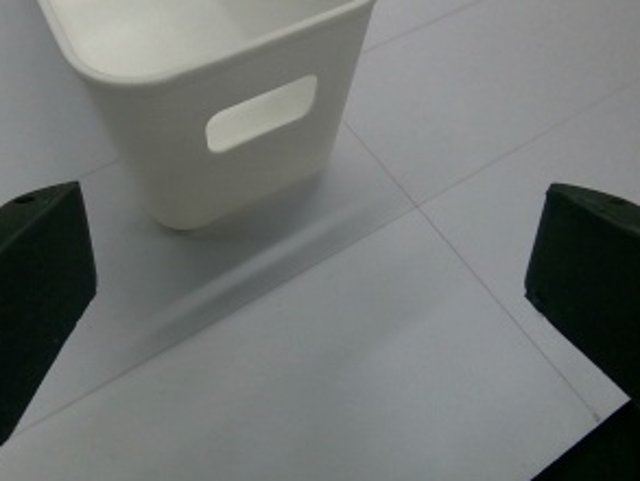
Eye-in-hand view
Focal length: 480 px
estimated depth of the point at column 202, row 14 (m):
0.26
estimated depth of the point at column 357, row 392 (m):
0.18
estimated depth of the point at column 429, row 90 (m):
0.25
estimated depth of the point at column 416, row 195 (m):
0.22
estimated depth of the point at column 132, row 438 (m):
0.16
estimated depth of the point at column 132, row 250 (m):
0.20
